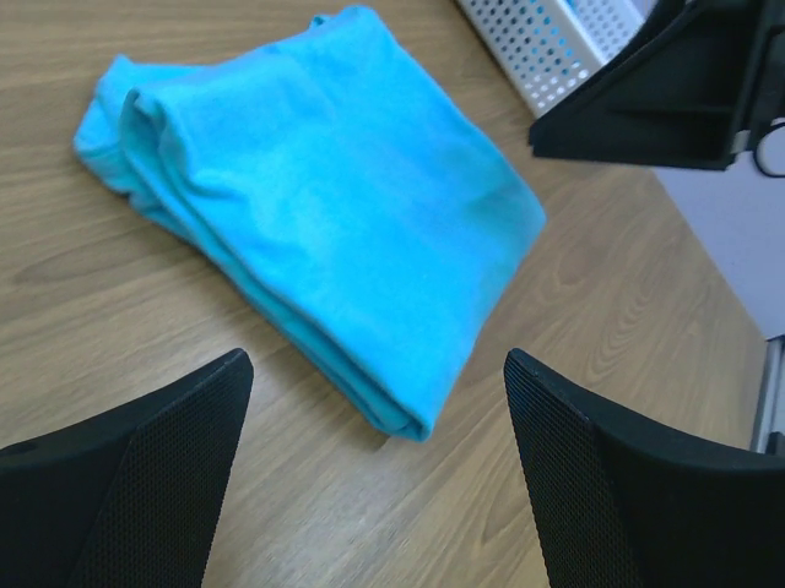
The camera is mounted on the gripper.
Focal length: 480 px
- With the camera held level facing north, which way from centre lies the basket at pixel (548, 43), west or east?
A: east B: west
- A
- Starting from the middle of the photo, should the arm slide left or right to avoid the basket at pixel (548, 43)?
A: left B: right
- A
